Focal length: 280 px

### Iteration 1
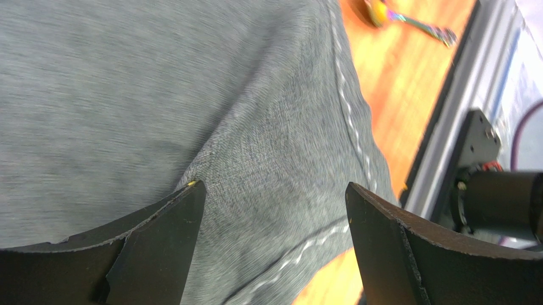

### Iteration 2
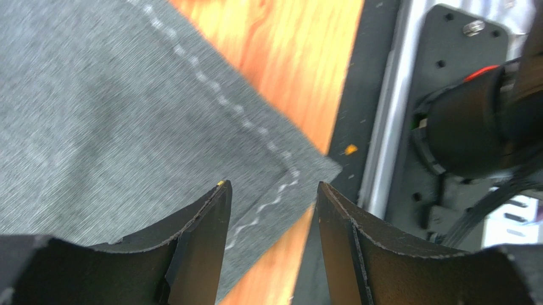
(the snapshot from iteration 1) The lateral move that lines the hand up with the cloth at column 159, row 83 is six centimetres left.
